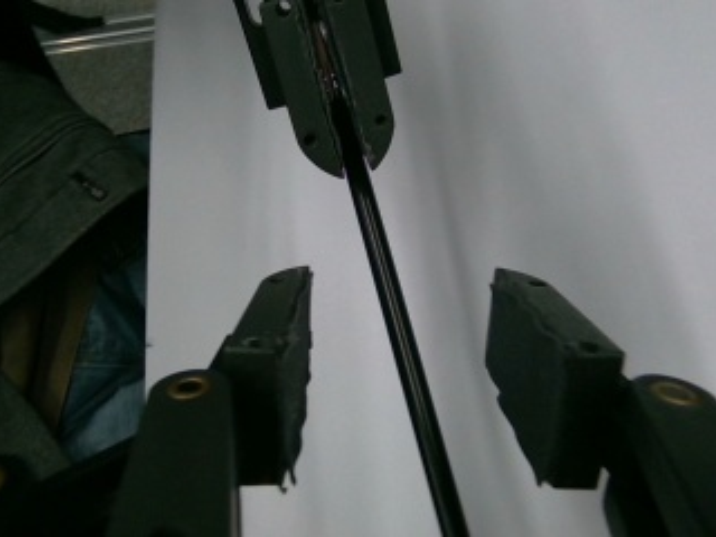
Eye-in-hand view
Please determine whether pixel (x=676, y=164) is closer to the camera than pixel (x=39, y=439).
Yes.
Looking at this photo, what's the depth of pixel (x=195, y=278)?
~0.217m.
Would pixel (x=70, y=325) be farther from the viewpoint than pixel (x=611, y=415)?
Yes.
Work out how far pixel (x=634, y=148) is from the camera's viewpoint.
~0.223m.
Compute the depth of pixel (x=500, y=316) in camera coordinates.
~0.092m.
